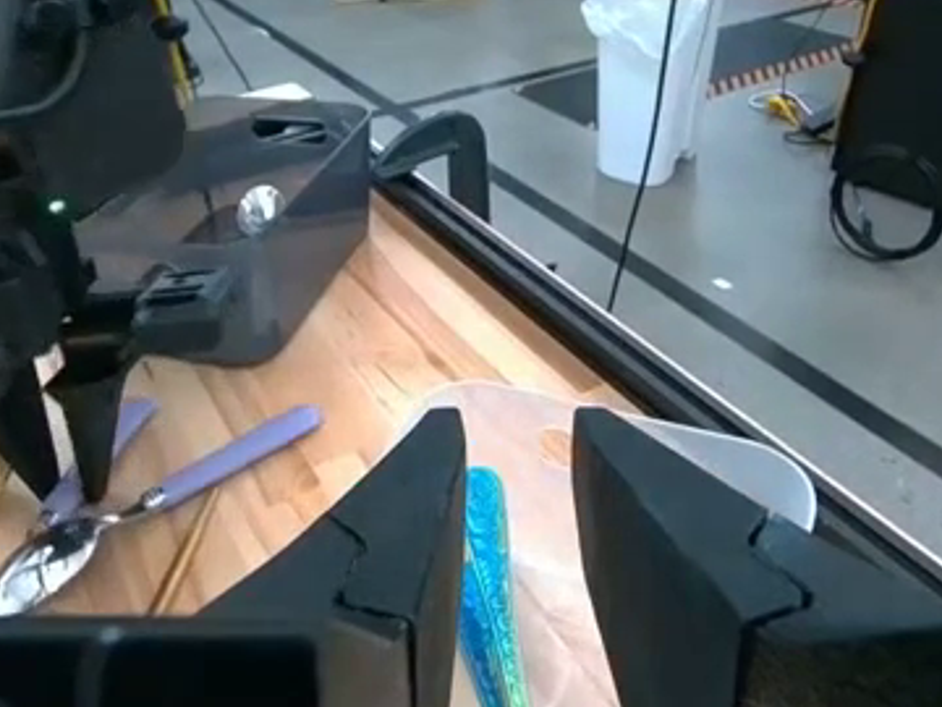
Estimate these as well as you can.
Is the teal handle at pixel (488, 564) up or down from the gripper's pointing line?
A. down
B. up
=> A
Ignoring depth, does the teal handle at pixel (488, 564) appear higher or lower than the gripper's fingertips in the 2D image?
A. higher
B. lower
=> B
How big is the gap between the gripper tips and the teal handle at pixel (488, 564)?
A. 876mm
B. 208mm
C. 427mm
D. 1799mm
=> B
